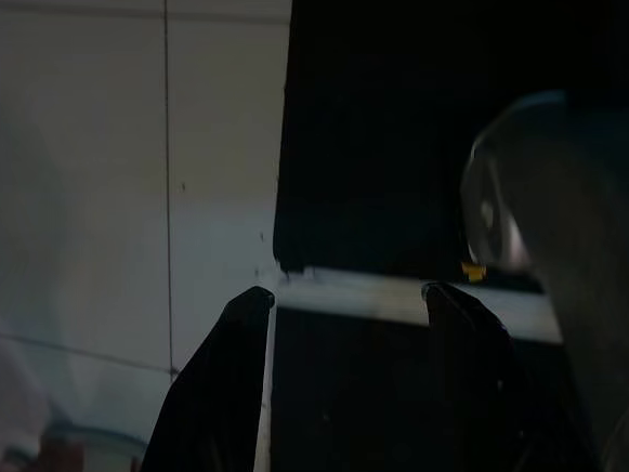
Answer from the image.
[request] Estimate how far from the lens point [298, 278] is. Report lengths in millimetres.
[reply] around 706 mm
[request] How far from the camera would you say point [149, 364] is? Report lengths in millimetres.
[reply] around 835 mm
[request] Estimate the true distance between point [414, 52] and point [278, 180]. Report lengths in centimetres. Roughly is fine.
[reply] around 26 cm
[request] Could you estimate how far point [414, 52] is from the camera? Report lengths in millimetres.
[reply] around 582 mm
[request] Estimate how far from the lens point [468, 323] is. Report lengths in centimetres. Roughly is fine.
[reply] around 8 cm
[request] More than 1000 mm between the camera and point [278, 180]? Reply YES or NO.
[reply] NO
